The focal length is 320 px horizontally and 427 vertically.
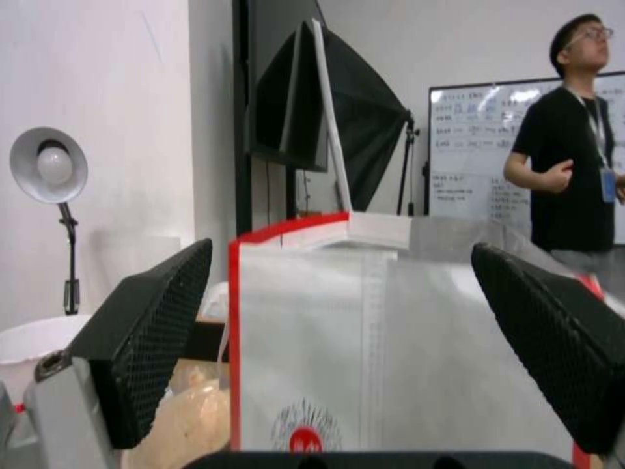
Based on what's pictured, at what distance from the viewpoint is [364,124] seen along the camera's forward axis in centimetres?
135.9

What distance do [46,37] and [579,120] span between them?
6.871 ft

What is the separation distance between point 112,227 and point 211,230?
0.932ft

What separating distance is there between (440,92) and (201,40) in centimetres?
190.1

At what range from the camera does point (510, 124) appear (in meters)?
2.185

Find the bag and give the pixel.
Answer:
[390,352]

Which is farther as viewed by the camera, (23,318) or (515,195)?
(515,195)

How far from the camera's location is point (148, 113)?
863mm

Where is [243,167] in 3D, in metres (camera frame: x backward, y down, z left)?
(-0.951, -0.155, 0.215)

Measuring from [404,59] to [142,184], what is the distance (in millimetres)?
2165

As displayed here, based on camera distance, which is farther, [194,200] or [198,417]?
[194,200]

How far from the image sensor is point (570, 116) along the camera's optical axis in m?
1.471

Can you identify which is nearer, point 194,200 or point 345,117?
point 194,200

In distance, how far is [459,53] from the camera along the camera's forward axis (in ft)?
7.677

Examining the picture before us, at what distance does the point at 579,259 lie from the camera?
1.486m

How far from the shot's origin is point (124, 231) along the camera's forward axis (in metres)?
0.908

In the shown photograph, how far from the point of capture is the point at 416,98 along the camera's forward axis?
2.436 meters

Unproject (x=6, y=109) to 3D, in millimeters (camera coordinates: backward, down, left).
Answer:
(-965, -297, 954)
